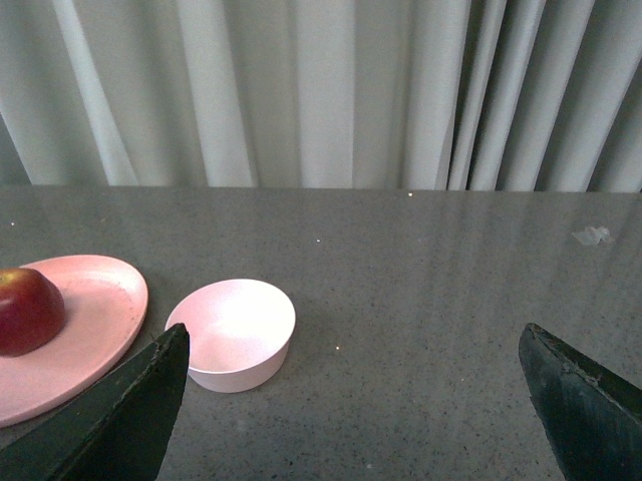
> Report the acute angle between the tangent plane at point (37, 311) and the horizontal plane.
roughly 80°
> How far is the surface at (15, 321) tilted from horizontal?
roughly 77°
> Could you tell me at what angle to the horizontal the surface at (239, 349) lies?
roughly 1°
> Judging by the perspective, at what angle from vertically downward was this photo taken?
roughly 59°
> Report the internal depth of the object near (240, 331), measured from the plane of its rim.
roughly 3.9 cm
